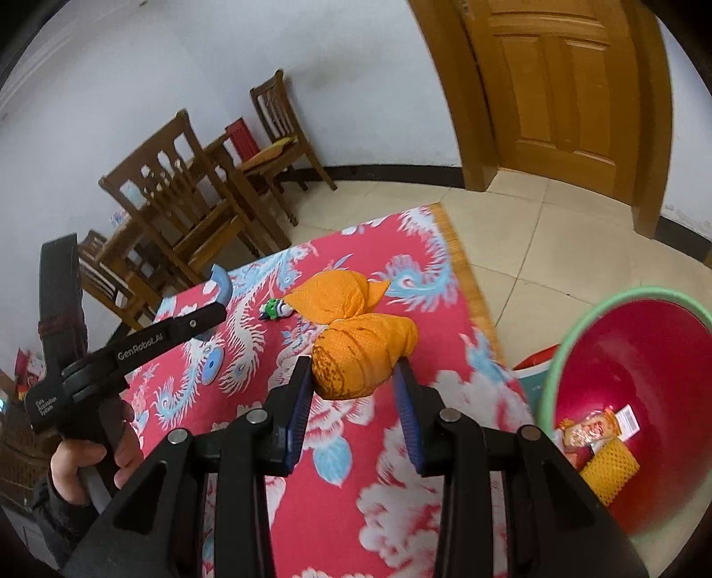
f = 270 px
> The spot at [562, 296] and the spot at [453, 87]: distance (centimetres)? No need to be exact. Write numbers in words.
Ninety-one centimetres.
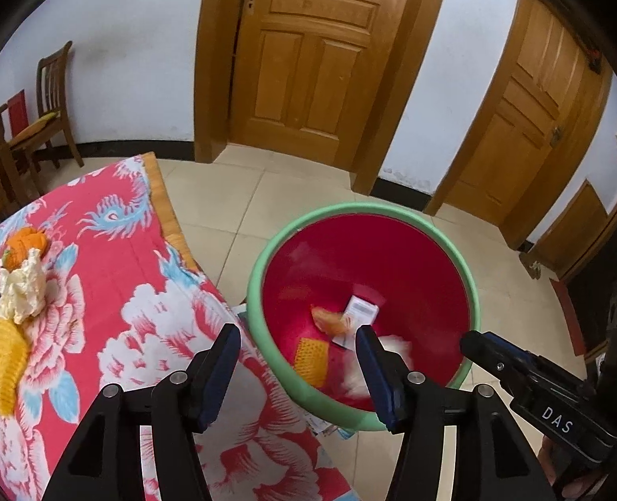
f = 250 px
> The spot at [397, 158] and the spot at [472, 183]: distance (centimetres)? No need to be exact. Write numbers in words.
Sixty-nine centimetres.
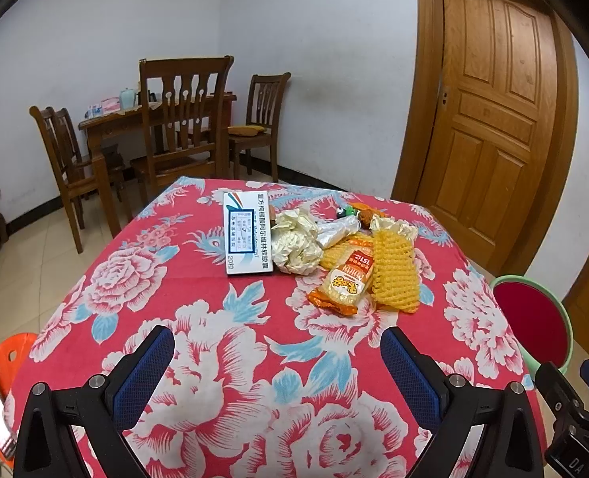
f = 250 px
> The spot at [264, 78] and the spot at [73, 263]: distance (centimetres)? No need to be exact. Write numbers in words.
One hundred ninety-one centimetres.
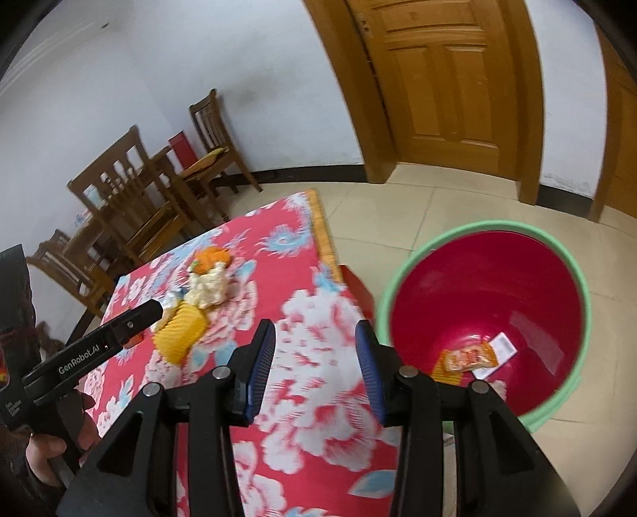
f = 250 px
> The spot at [259, 354] and the spot at [315, 135]: distance (centimetres)? No need to be exact. Write numbers in words.
One hundred fifty-two centimetres.
